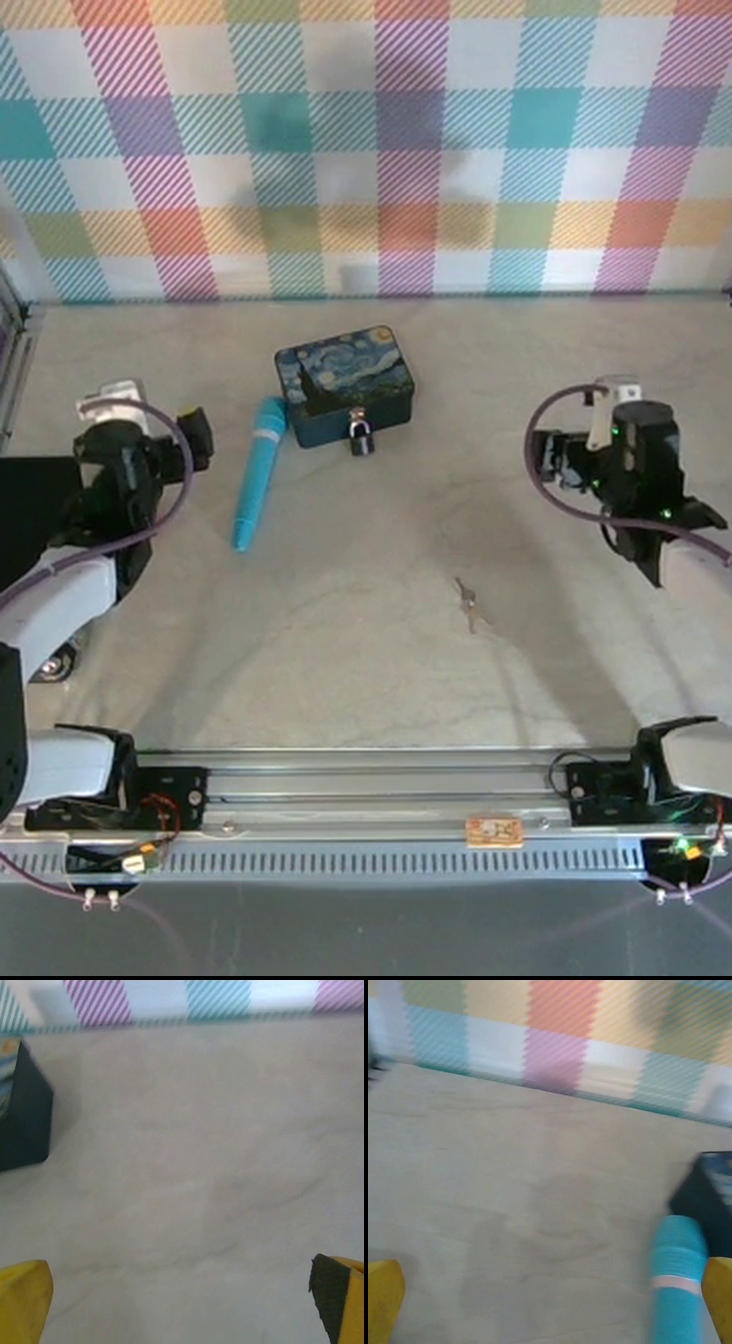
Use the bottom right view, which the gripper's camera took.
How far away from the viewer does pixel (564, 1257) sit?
272 mm.
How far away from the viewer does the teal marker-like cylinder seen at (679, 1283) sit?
228 mm.
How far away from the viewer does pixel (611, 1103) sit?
475 mm.
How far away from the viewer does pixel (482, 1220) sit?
287 mm.
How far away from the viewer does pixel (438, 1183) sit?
309 mm.
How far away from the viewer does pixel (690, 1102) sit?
460 mm.
